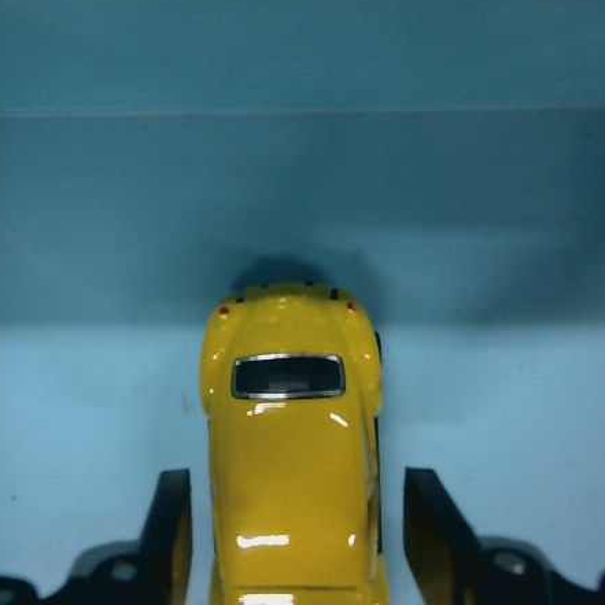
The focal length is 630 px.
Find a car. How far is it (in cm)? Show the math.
Pixel: (291, 351)
Endpoints: (209, 447), (377, 442)
Size in pixels = sqrt((377 - 209)**2 + (447 - 442)**2) = 168 px
Real size ~ 4.1 cm
Distance from the camera = focal length * real size / size in pixels = 630 * 4.1 / 168 = 15.4 cm
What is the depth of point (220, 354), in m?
0.16
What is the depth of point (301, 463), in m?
0.15
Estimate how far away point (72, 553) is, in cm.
18.9
